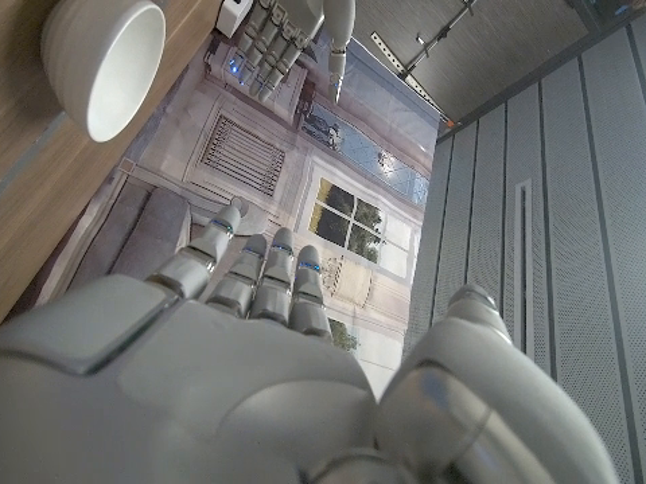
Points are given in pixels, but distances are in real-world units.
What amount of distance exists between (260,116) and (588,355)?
1.314 m

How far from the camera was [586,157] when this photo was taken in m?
1.428

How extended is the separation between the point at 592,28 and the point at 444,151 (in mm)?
980

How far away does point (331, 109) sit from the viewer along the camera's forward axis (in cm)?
95.9

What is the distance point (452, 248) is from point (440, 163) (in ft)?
2.563

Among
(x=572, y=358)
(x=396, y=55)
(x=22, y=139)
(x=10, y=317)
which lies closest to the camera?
(x=22, y=139)

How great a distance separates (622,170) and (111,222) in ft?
6.012

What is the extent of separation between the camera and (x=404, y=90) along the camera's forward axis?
1.168 meters

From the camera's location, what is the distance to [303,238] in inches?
31.74

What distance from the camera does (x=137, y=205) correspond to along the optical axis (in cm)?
63.1

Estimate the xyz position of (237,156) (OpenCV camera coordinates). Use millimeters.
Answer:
(-217, -199, 765)

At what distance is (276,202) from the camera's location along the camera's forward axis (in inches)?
31.05

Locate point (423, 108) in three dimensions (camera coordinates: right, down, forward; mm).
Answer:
(395, -487, 1200)

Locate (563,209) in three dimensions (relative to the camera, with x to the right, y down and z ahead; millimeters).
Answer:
(1101, -138, 1381)

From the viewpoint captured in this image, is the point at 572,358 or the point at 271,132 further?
the point at 572,358

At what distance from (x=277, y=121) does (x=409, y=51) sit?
179.8 centimetres

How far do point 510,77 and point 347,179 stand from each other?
75.49 inches

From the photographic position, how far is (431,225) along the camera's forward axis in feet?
6.712

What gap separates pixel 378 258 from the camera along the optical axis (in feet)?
2.988

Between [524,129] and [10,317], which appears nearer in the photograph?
[10,317]

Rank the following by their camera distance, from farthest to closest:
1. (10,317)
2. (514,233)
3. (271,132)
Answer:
(514,233) > (271,132) > (10,317)

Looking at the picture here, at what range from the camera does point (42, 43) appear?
27.1cm

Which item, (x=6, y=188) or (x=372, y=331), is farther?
(x=372, y=331)
